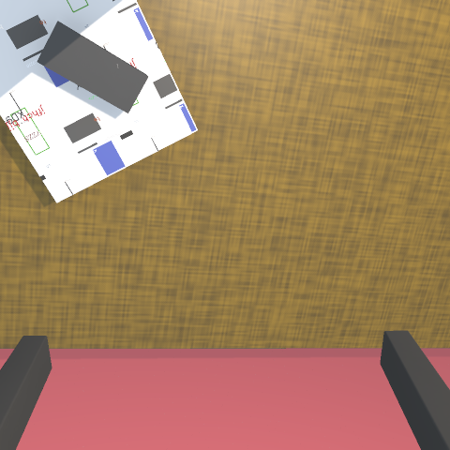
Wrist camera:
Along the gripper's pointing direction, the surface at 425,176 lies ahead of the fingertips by 36.4 cm.
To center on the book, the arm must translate left.
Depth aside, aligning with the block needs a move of 8.1 cm to the left and 4.3 cm up.
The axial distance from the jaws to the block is 25.6 cm.
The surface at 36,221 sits 33.1 cm from the gripper's fingertips.
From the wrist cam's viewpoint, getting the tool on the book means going up.
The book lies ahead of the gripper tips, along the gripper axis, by 26.9 cm.
